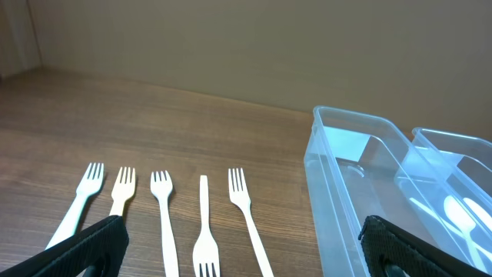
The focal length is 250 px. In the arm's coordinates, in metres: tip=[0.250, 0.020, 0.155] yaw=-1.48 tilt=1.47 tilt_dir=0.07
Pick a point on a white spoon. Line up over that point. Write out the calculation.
White spoon: at (458, 216)
Going straight down, the gripper lands: below the picture
Error right in the picture ≈ 0.261 m
Error up in the picture ≈ 0.128 m
Picture right, in the arm's axes = (cos(yaw), sin(yaw)) = (cos(-1.48), sin(-1.48)) = (0.091, -0.996)
Picture up, in the arm's axes = (-sin(yaw), cos(yaw)) = (0.996, 0.091)
Move = error right * picture right + error up * picture up = 0.261 * (0.091, -0.996) + 0.128 * (0.996, 0.091) = (0.151, -0.248) m
Target = tip + move = (0.250, 0.020) + (0.151, -0.248) = (0.401, -0.228) m
Length of the move = sqrt(0.151^2 + (-0.248)^2) = 0.290 m
Lined up before moving (within 0.02 m)? 0.290 >= 0.02, so no
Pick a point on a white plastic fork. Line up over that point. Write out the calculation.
White plastic fork: at (91, 181)
Going straight down, the gripper lands: below the picture
Error right in the picture ≈ -0.174 m
Error up in the picture ≈ 0.178 m
Picture right, in the arm's axes = (cos(yaw), sin(yaw)) = (cos(-1.48), sin(-1.48)) = (0.091, -0.996)
Picture up, in the arm's axes = (-sin(yaw), cos(yaw)) = (0.996, 0.091)
Move = error right * picture right + error up * picture up = -0.174 * (0.091, -0.996) + 0.178 * (0.996, 0.091) = (0.161, 0.190) m
Target = tip + move = (0.250, 0.020) + (0.161, 0.190) = (0.411, 0.210) m
Length of the move = sqrt(0.161^2 + 0.190^2) = 0.249 m
Lined up before moving (within 0.02 m)? 0.249 >= 0.02, so no
